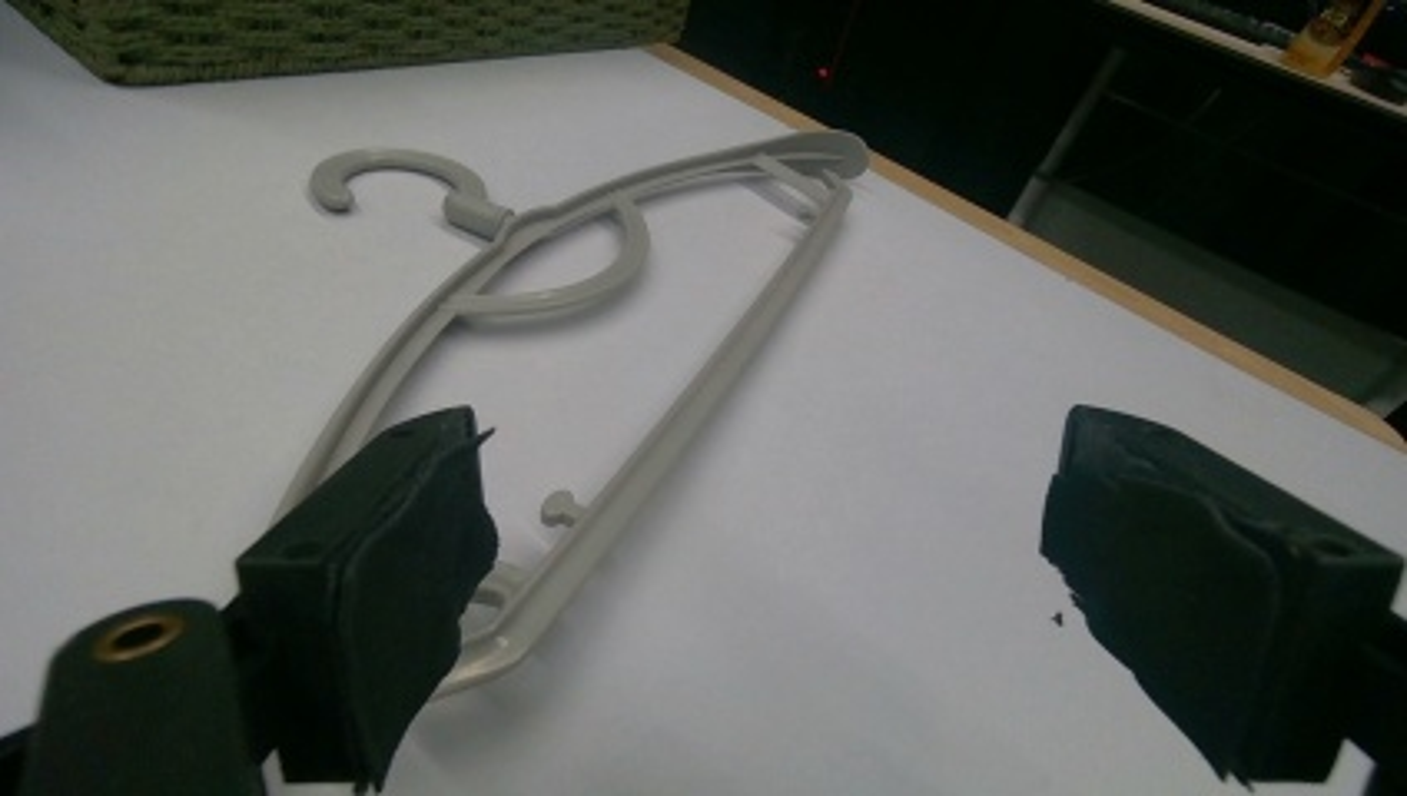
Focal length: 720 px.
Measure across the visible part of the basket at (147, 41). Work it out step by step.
Actual size ≈ 33.7 cm
Edge pixels: (58, 43), (658, 43)
Size in pixels = 658 − 58 = 600 px
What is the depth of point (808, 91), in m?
1.832
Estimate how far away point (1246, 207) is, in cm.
135.6
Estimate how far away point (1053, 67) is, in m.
1.409
